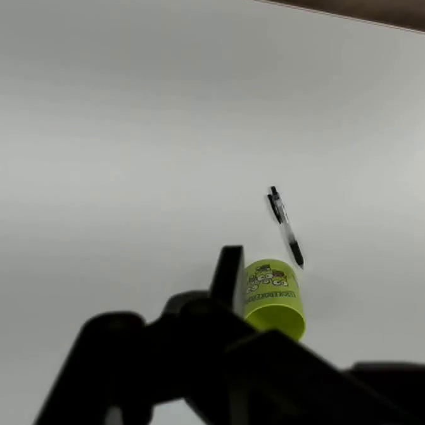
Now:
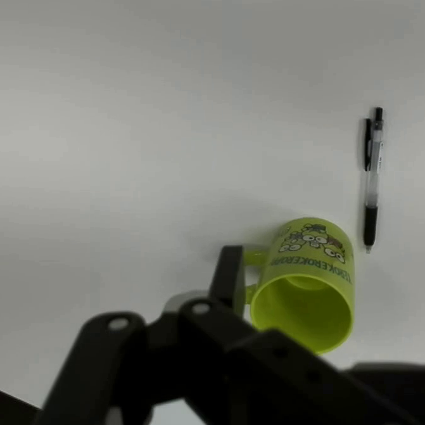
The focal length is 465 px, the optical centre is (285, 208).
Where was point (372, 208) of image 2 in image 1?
[294, 242]
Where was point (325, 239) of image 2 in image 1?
[272, 274]
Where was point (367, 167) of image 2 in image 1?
[280, 221]
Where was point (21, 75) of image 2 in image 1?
[37, 245]
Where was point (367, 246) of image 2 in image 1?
[300, 265]
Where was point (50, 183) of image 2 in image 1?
[78, 303]
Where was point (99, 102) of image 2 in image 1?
[94, 243]
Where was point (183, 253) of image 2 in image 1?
hidden
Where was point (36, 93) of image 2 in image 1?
[50, 252]
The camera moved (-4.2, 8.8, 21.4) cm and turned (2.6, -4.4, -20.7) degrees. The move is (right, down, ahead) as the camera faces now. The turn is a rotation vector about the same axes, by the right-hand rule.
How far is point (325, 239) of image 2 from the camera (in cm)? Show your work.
Match in image 1: (272, 274)
Lens distortion: small
Without the rotation = (272, 274) rotated by (-2.6, 4.4, 20.7) degrees = (281, 293)
Disparity in y = 293 - 239 = 54 px
Pixels from centre = 293 - 208 = 85 px
Depth = (focal length * move down - pixels from centre * move ahead) / disparity = (465 * 8.8 - 85 * 21.4) / 54 = (4092 - 1819) / 54 = 2273 / 54 = 42.1 cm
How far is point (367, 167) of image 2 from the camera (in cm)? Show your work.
Match in image 1: (280, 221)
Lens distortion: small
Without the rotation = (280, 221) rotated by (-2.6, 4.4, 20.7) degrees = (307, 246)
Disparity in y = 246 - 167 = 79 px
Pixels from centre = 246 - 208 = 38 px
Depth = (focal length * move down - pixels from centre * move ahead) / disparity = (465 * 8.8 - 38 * 21.4) / 79 = (4092 - 813.2) / 79 = 3278.8 / 79 = 41.5 cm
